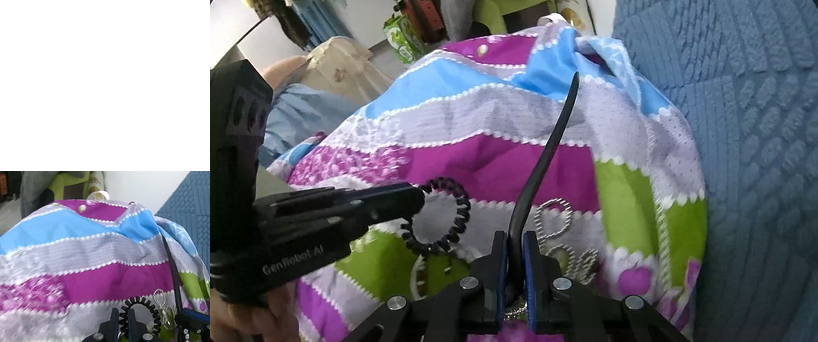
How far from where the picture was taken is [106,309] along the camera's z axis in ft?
0.51

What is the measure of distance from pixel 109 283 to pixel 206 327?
0.14 meters

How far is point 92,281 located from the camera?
17.8 centimetres

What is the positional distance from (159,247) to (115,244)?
94mm

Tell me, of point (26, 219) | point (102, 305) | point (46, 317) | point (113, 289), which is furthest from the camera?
point (26, 219)

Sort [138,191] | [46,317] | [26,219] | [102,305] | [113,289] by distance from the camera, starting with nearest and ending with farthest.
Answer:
[46,317]
[102,305]
[113,289]
[26,219]
[138,191]

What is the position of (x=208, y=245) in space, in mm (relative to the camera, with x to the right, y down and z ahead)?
(193, -30, 181)

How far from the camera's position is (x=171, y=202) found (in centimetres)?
23.6

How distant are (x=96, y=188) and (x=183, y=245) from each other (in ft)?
1.87

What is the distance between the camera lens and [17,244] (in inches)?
7.08

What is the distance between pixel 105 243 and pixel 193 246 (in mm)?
156

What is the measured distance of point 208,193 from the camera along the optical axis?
0.16m

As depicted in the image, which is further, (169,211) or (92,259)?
(169,211)

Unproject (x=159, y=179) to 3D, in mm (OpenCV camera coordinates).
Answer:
(160, -261, 326)

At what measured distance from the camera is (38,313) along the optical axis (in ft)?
0.40

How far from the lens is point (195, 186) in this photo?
0.18 m

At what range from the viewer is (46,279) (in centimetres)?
16.1

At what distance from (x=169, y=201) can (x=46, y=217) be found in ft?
0.83

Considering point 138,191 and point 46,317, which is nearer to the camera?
point 46,317

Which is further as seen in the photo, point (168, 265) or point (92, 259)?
point (168, 265)

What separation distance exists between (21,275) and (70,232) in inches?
4.19

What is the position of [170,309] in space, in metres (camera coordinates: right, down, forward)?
(0.114, 0.091, 0.185)

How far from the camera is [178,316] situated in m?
0.12
